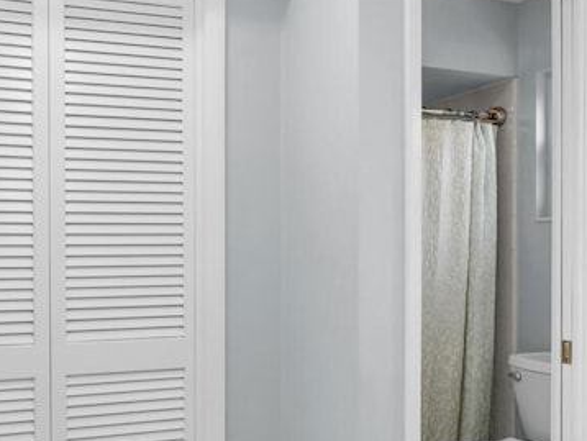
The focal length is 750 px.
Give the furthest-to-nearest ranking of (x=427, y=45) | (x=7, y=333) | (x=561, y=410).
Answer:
(x=427, y=45)
(x=561, y=410)
(x=7, y=333)

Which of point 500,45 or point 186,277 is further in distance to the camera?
point 500,45

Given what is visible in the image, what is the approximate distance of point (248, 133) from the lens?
256 centimetres

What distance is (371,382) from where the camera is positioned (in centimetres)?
217

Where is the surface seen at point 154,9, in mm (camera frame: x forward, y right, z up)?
(2467, -456, 691)

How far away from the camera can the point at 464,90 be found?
3.81m

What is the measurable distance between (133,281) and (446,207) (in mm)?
1621

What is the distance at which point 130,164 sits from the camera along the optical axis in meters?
2.40

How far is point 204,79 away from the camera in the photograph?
2485mm

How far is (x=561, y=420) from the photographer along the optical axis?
8.55ft

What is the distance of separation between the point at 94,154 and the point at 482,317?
2.02 metres

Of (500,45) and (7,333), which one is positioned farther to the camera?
(500,45)

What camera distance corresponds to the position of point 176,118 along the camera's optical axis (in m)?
2.48

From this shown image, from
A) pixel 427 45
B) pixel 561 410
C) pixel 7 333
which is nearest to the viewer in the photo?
pixel 7 333

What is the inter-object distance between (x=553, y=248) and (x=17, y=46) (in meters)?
1.89

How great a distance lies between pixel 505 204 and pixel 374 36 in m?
1.67

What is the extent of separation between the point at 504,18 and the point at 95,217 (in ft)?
7.17

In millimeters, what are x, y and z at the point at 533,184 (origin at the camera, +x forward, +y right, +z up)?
(3524, 1082, 159)

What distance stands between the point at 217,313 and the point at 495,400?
5.91ft

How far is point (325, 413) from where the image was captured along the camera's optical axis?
2.32m

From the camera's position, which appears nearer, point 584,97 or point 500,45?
point 584,97

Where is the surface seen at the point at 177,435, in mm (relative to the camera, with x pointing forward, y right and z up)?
(2423, -382, -711)

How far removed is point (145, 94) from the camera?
7.99ft
